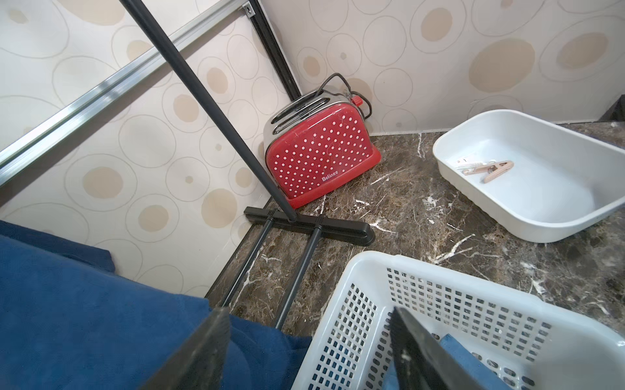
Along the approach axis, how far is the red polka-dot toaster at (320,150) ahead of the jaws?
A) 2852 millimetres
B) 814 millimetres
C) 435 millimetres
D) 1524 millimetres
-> C) 435 millimetres
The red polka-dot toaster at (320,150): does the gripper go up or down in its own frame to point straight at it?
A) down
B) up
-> A) down
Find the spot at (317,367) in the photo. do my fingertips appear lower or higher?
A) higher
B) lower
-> A) higher
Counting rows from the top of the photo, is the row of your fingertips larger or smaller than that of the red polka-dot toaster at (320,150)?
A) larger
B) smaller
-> A) larger
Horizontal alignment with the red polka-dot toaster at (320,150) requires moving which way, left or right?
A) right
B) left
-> A) right
